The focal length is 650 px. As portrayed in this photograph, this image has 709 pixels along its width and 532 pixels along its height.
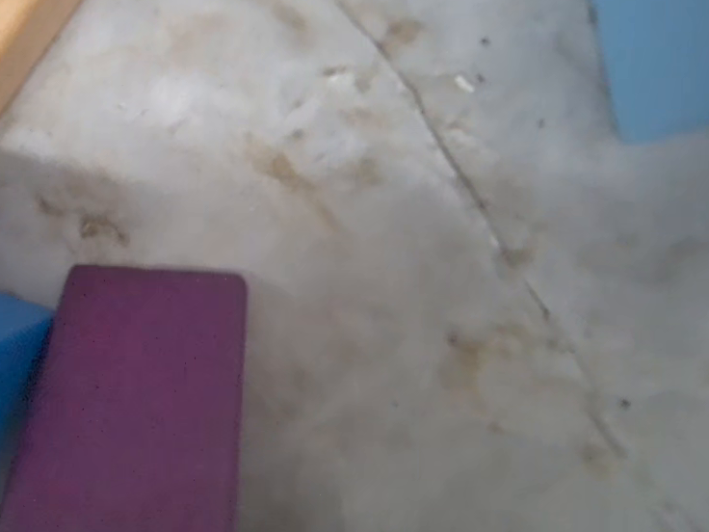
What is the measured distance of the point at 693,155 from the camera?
0.11 m

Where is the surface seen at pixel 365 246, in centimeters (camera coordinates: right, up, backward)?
(0.1, 0.3, -10.5)

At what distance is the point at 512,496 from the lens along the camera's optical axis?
0.11 meters

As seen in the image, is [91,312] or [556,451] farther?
[556,451]

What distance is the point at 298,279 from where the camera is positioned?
10.4 centimetres

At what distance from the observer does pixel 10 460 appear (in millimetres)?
87

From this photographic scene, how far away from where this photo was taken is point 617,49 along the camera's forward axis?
0.342ft

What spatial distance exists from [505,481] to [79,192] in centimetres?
7.8

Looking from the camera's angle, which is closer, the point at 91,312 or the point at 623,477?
the point at 91,312

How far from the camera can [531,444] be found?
0.11 meters

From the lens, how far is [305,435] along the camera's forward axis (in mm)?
105

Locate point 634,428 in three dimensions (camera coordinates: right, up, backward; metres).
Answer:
(0.039, -0.022, -0.112)

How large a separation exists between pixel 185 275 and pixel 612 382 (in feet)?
0.22

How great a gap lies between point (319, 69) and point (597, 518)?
0.08m

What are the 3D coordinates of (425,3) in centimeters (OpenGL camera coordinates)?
(1.0, 3.8, -10.5)

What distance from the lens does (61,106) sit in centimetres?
9.6

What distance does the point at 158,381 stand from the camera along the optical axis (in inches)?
3.39

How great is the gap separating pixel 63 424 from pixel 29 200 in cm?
3.7

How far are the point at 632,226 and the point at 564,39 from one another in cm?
2.8

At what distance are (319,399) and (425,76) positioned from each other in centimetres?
5.0
